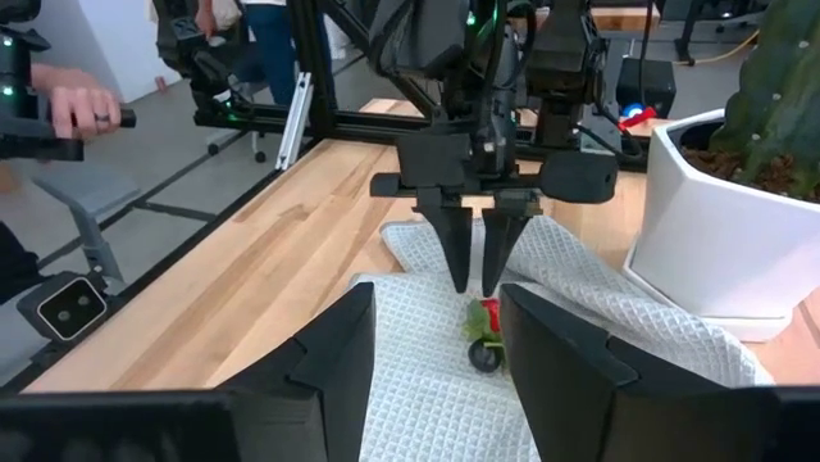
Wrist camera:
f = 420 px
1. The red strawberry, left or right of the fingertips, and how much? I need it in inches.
right 2.2
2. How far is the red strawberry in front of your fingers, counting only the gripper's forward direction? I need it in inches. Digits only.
7.9
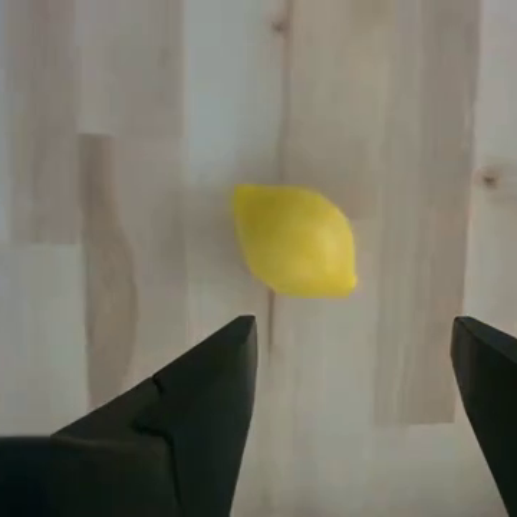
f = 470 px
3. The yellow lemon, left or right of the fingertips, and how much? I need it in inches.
left 0.9
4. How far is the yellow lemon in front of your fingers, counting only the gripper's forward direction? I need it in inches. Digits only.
3.0
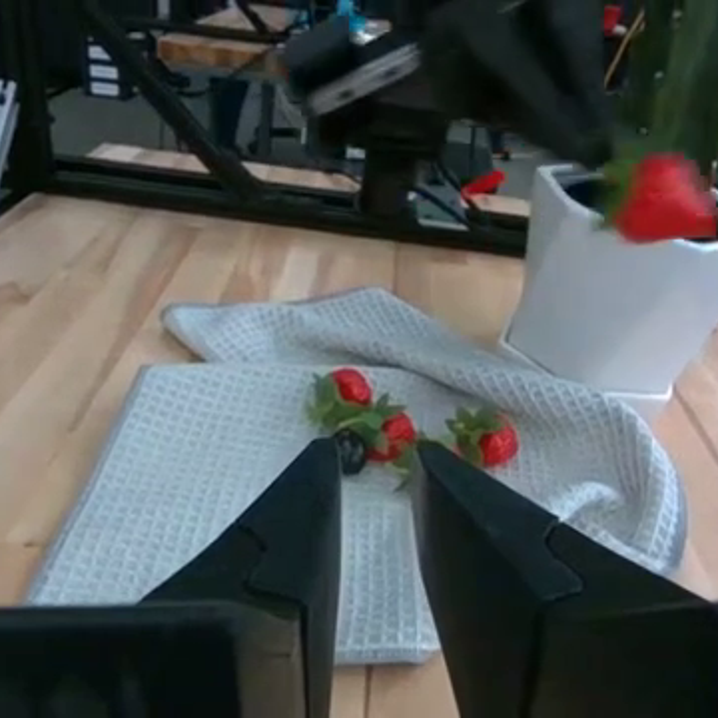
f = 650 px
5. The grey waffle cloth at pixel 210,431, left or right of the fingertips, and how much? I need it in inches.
left 3.1
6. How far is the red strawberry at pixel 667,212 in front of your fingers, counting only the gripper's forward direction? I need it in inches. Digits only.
5.5
